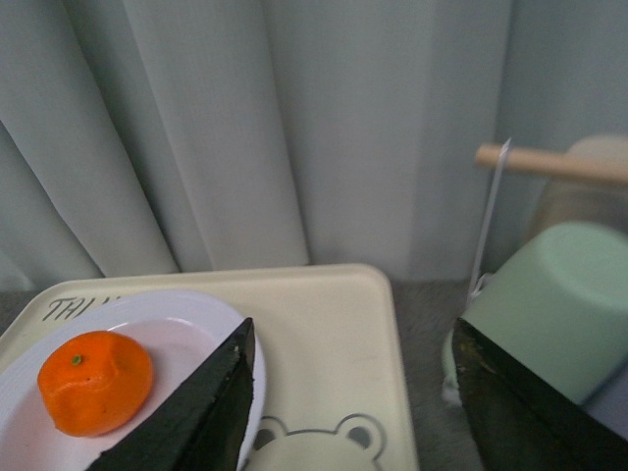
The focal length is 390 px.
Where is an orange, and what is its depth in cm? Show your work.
Pixel: (94, 382)
Edges: (75, 336), (119, 425)
Size in the image = sqrt((119 - 75)^2 + (425 - 336)^2) = 99 px
Real size ≈ 7.5 cm
Distance = focal length * real size / size in the image = 390 * 7.5 / 99 = 29.5 cm
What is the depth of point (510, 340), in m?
0.195
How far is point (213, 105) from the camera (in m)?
0.289
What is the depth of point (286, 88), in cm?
31.1
